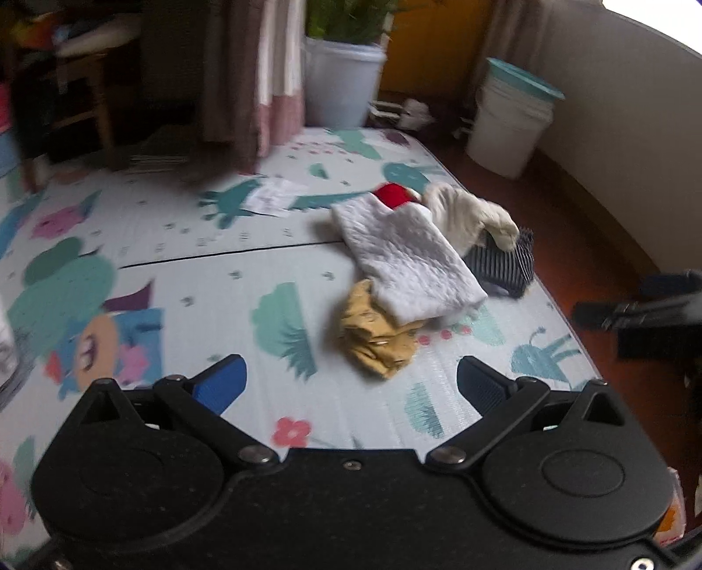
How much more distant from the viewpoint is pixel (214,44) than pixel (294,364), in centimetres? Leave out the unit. 19.1
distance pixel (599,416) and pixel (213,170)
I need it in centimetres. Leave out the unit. 86.9
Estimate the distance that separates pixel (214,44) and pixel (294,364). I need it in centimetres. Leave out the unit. 90.1
